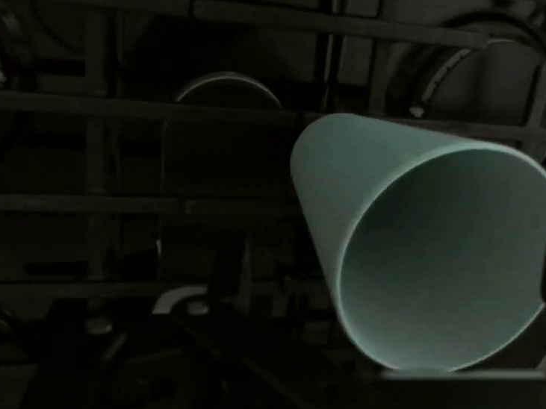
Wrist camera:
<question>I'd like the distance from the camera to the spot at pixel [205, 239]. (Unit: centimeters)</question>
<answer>Approximately 35.0 cm.</answer>
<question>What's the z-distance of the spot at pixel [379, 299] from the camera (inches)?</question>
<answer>Approximately 9.4 in.</answer>
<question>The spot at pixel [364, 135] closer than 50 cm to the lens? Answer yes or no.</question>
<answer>Yes.</answer>
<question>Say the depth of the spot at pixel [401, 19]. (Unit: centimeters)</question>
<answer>Approximately 34.1 cm.</answer>
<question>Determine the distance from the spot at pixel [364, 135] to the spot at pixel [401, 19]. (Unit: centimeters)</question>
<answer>Approximately 14.9 cm.</answer>
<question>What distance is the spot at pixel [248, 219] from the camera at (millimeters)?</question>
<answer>Approximately 345 mm.</answer>
